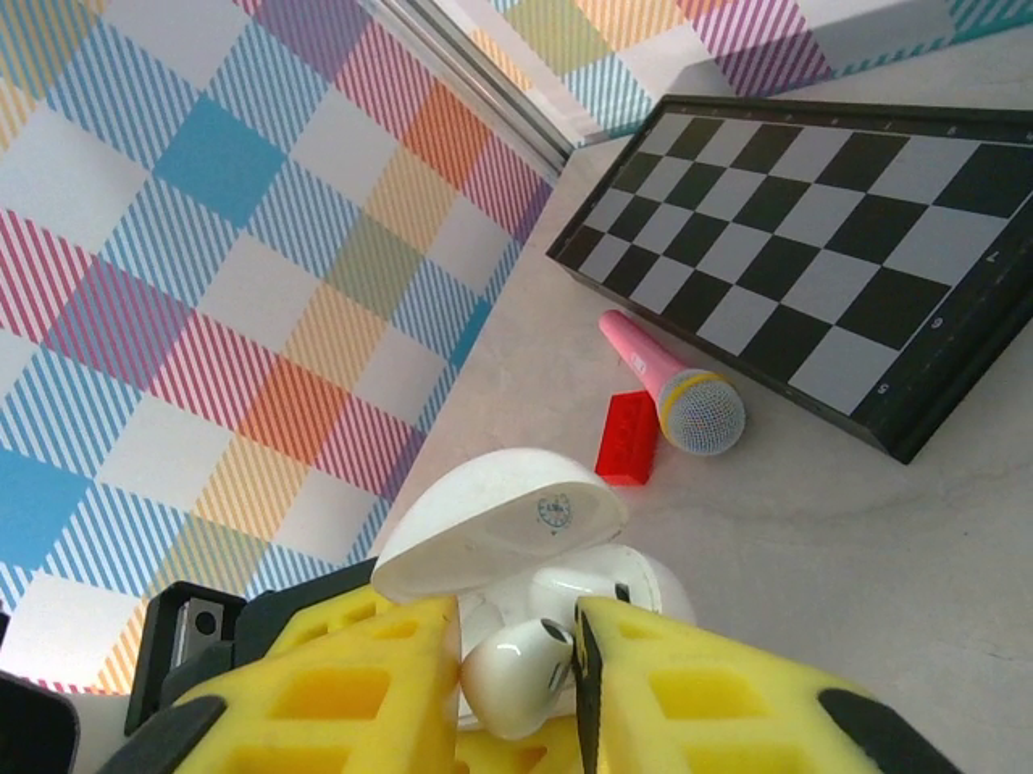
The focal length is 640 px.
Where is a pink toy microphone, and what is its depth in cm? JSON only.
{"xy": [701, 410], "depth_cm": 38.2}
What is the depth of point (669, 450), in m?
0.436
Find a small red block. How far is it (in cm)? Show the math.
Pixel: (633, 426)
Edge pixels: (620, 484), (638, 393)
Apparent span = √((638 - 620)² + (484 - 393)²) = 93 px
Physical span ≈ 6.7 cm
Depth = focal length × physical span / apparent span = 640 × 6.7 / 93 = 46.1 cm
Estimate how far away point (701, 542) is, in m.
0.386
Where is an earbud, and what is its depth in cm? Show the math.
Pixel: (514, 673)
Edge pixels: (478, 716), (564, 629)
Apparent span = √((564 - 478)² + (716 - 629)²) = 122 px
Physical span ≈ 1.7 cm
Depth = focal length × physical span / apparent span = 640 × 1.7 / 122 = 8.9 cm
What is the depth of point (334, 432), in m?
0.679
